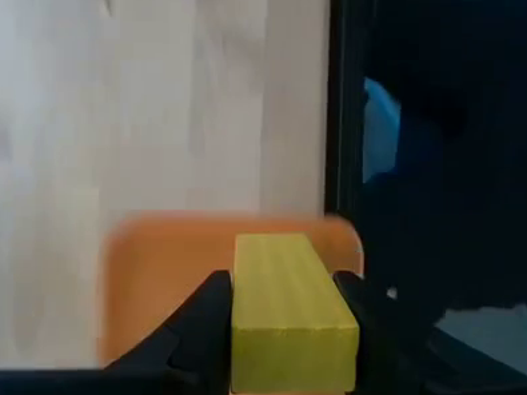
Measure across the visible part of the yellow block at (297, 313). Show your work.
Physical size ≈ 2.3 cm
Endpoints: (232, 313), (351, 313)
Size in pixels = 351 − 232 = 119 px
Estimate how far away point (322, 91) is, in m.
0.281
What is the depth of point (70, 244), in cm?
22.3
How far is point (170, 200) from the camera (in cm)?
24.3
